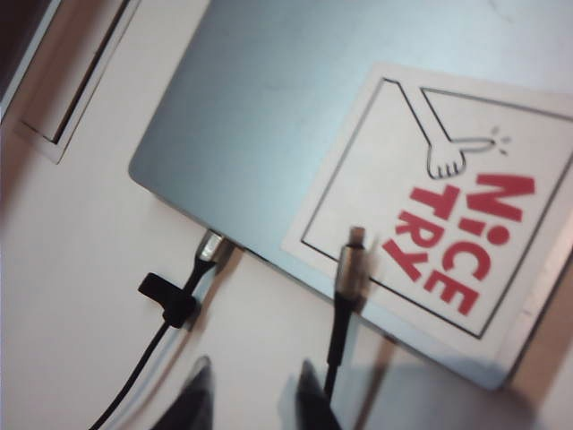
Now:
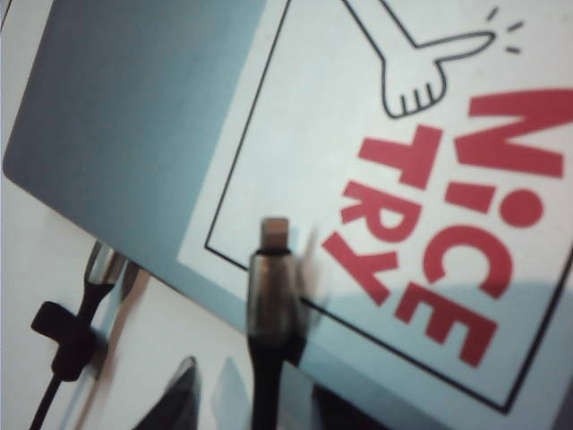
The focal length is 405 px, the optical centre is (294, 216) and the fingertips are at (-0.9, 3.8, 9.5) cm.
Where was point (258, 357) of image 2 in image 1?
[340, 306]
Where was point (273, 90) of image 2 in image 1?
[358, 150]
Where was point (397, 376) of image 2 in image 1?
[421, 320]
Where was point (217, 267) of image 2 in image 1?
[309, 254]
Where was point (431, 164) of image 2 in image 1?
[452, 206]
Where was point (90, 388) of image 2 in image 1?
[184, 337]
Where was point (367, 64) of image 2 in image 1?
[420, 146]
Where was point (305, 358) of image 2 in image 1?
[365, 309]
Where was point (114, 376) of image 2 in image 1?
[204, 329]
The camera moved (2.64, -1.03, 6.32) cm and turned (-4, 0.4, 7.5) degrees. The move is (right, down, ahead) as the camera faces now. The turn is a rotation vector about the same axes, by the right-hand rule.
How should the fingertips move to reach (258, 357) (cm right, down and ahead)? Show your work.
Match in image 1: (340, 306)
Lens distortion: small
Without the rotation = (340, 306) rotated by (4, -0.4, -7.5) degrees = (346, 270)
Parallax in x = 346 - 258 = 88 px
Pixels from centre = 346 - 294 = 52 px
Depth = (focal length × move right - pixels from centre × move ahead) / parallax = (405 × 2.64 - 52 × 6.32) / 88 = (1069.2 - 328.64) / 88 = 740.56 / 88 = 8.4 cm
Right of the camera = (x - centre x) × depth / focal length = (258 - 294) × 8.4 / 405 = -0.7 cm
Down from the camera = (y - centre y) × depth / focal length = (357 - 216) × 8.4 / 405 = 2.9 cm
Offset = (right, down, depth) - fingertips = (-0.7, 2.9, 8.4) - (-0.9, 3.8, 9.5) = (0.2, -0.9, -1.1) cm
Would closing now pinch that exact spot? maybe
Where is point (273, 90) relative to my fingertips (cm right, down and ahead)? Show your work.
Match in image 1: (358, 150)
Lens distortion: small
Without the rotation = (358, 150) rotated by (4, -0.4, -7.5) degrees = (345, 113)
Parallax in x = 345 - 273 = 72 px
Pixels from centre = 345 - 294 = 51 px
Depth = (focal length × move right - pixels from centre × move ahead) / parallax = (405 × 2.64 - 51 × 6.32) / 72 = (1069.2 - 322.32) / 72 = 746.88 / 72 = 10.4 cm
Right of the camera = (x - centre x) × depth / focal length = (273 - 294) × 10.4 / 405 = -0.5 cm
Down from the camera = (y - centre y) × depth / focal length = (90 - 216) × 10.4 / 405 = -3.2 cm
Offset = (right, down, depth) - fingertips = (-0.5, -3.2, 10.4) - (-0.9, 3.8, 9.5) = (0.4, -7.0, 0.9) cm
Would closing now pinch that exact spot? no
